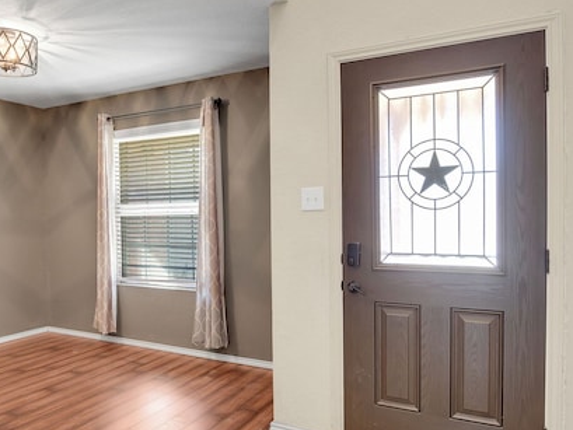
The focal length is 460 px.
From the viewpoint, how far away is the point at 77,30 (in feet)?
9.48

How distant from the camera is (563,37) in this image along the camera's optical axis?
7.17ft

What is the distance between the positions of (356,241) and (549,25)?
130 centimetres

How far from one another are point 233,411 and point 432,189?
1.87 metres

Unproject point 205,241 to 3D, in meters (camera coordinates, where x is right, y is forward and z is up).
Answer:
(-0.73, 3.99, -0.24)

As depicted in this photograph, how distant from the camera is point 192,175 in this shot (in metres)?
4.27

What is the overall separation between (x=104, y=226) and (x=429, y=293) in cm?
323

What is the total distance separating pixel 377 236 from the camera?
2506mm

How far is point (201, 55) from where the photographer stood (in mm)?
3525

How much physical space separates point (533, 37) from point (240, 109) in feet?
7.65

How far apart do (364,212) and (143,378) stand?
7.43 ft

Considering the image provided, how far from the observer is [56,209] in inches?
191

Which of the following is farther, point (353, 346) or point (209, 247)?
point (209, 247)

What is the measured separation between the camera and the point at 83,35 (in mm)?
2984

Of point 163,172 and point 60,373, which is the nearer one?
point 60,373

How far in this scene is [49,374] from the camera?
3.52 metres

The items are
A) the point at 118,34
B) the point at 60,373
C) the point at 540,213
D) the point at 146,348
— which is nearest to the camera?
the point at 540,213

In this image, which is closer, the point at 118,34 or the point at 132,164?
the point at 118,34

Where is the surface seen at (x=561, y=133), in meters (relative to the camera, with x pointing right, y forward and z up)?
(1.18, 2.18, 0.35)

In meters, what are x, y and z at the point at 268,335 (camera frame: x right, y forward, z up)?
(-0.17, 3.91, -1.03)

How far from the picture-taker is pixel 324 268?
8.49 ft

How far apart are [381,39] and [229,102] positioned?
6.15 ft

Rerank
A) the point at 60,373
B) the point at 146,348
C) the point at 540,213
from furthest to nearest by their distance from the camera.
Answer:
the point at 146,348
the point at 60,373
the point at 540,213
